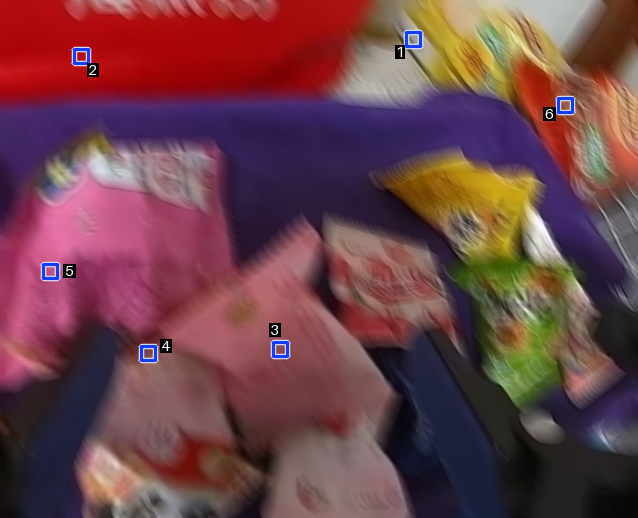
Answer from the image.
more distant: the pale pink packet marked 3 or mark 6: mark 6
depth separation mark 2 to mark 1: 170 millimeters
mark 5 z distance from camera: 137 millimeters
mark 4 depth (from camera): 135 millimeters
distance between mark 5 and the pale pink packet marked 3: 77 millimeters
